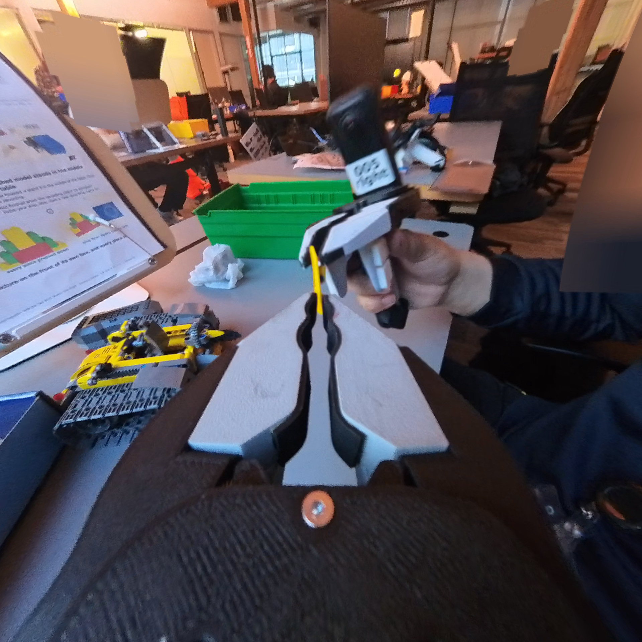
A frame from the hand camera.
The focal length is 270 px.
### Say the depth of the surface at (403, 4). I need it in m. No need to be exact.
4.7

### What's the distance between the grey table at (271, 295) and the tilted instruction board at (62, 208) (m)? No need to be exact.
0.3

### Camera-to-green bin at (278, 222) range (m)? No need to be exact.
0.5

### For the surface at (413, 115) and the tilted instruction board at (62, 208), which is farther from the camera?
surface at (413, 115)

